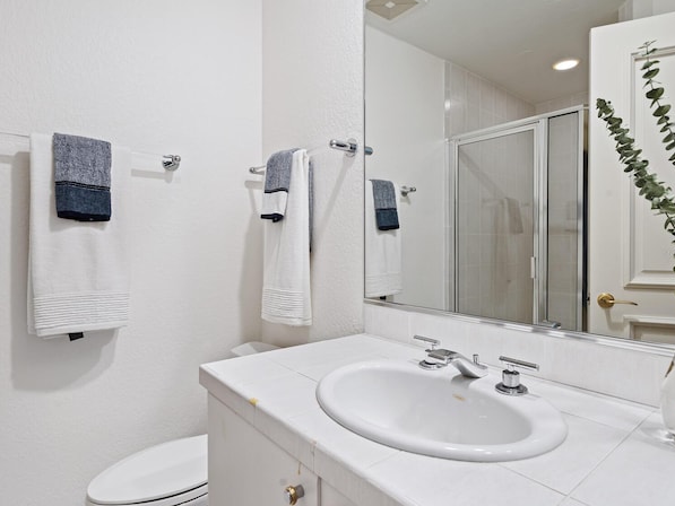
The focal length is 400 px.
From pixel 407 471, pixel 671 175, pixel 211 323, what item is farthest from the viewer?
pixel 211 323

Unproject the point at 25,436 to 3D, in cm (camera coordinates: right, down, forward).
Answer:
(-100, 59, 131)

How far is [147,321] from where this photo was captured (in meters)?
1.55

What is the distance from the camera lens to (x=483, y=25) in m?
1.03

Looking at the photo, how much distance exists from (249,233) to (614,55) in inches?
56.6

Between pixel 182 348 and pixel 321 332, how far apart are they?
0.58 metres

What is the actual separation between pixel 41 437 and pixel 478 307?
144 centimetres

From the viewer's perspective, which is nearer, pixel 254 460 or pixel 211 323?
pixel 254 460

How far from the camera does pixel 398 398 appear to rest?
932mm

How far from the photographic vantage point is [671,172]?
2.31 feet

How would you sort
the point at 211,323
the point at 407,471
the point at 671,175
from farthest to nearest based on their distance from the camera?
the point at 211,323 > the point at 671,175 > the point at 407,471

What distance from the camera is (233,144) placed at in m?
1.77

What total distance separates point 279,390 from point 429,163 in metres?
0.75

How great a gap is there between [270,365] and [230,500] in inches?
11.6

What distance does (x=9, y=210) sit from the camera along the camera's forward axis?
1.29 meters

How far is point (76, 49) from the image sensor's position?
1392mm

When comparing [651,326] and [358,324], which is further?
[358,324]

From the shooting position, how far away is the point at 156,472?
1.26m

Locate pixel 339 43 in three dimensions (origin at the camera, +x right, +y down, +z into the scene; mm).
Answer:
(8, -754, 1456)

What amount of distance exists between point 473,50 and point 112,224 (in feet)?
4.11

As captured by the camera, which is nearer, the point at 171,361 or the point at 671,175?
the point at 671,175

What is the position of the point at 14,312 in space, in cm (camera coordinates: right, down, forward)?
(-102, 19, 130)

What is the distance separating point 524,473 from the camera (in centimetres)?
51
